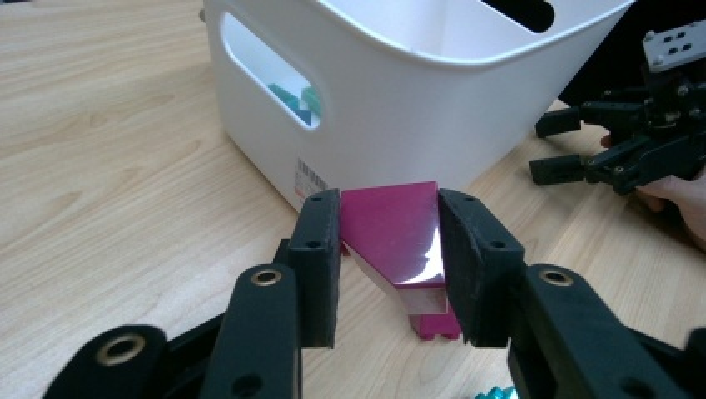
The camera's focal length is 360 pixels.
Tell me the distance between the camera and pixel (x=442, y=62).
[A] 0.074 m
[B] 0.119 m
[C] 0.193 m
[B]
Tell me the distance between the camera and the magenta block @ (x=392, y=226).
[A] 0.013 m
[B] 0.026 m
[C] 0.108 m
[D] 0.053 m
[C]
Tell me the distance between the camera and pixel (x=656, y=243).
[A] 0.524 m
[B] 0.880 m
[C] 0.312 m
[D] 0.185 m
[C]
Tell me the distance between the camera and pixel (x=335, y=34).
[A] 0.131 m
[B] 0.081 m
[A]
